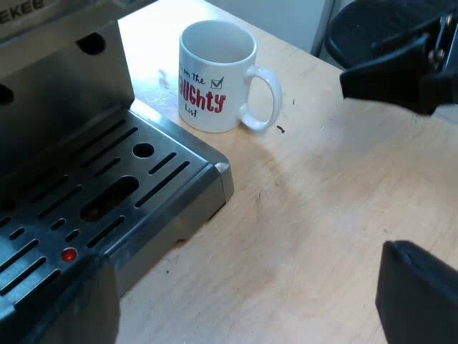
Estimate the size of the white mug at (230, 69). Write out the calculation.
Real span ≈ 11.5 cm
Edge pixels: (230, 22), (230, 129)
Span in the image = 129 − 22 = 107 px
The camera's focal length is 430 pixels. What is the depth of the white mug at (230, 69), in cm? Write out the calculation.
Distance from the camera = focal length × real span ÷ span in the image = 430 × 11.5 ÷ 107 = 46.2 cm
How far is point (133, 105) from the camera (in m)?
0.430
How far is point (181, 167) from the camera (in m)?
0.383
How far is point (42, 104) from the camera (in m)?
0.342
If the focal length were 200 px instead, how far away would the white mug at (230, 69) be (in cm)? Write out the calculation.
Distance from the camera = focal length × real span ÷ span in the image = 200 × 11.5 ÷ 107 = 21.5 cm
